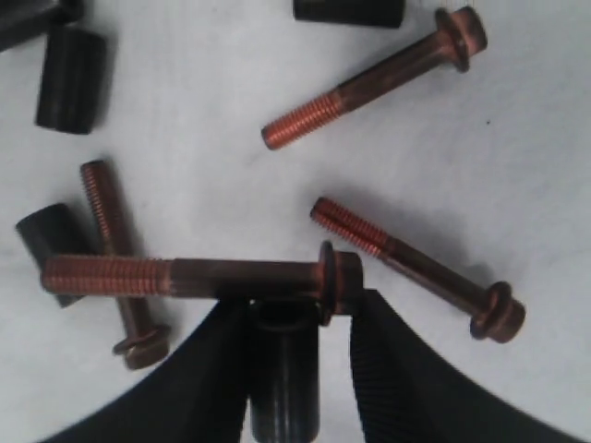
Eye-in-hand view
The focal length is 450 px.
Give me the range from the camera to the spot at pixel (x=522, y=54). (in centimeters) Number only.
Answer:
13.1
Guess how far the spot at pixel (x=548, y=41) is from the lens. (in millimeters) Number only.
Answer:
130
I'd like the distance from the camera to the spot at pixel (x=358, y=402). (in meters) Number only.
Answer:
0.107
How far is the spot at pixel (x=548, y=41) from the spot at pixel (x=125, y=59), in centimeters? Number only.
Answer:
12.4
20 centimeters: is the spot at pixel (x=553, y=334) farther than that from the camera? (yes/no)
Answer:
no
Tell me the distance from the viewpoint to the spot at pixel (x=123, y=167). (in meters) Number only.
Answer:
0.144
